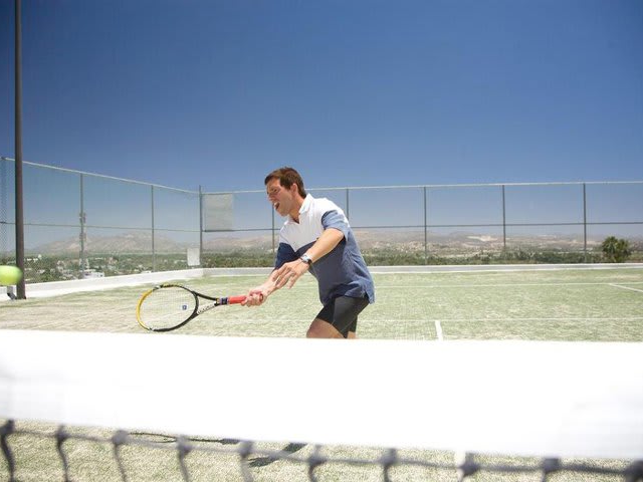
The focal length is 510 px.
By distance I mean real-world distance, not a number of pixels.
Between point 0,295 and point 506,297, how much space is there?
37.8 feet

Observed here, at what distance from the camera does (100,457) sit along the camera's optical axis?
288 cm

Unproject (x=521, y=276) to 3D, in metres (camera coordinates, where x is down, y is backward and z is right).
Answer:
(1.18, -16.47, 6.60)

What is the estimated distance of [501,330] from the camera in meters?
7.16

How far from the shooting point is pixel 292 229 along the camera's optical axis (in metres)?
3.39

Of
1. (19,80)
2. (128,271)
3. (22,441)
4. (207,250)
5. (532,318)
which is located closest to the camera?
(22,441)

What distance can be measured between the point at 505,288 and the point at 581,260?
7.73 meters

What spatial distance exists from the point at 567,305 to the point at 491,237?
9351mm

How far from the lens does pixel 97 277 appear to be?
50.7ft

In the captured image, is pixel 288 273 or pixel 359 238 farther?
pixel 359 238

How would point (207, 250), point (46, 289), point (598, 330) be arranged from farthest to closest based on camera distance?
1. point (207, 250)
2. point (46, 289)
3. point (598, 330)

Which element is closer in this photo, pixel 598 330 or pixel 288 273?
pixel 288 273

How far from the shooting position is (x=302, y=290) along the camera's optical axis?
46.1 feet

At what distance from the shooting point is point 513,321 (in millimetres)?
7920

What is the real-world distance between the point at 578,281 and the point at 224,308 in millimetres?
10071

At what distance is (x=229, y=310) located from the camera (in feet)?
33.4

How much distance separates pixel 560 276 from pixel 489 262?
10.8ft

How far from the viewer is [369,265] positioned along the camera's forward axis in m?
19.0

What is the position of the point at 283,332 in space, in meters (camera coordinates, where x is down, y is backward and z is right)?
(1.34, -7.39, -0.55)

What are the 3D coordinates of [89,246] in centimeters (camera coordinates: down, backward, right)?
(16, -1478, -666)

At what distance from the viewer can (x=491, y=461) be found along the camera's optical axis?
109 inches

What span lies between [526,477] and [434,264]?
56.6 ft

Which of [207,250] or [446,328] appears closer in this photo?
[446,328]
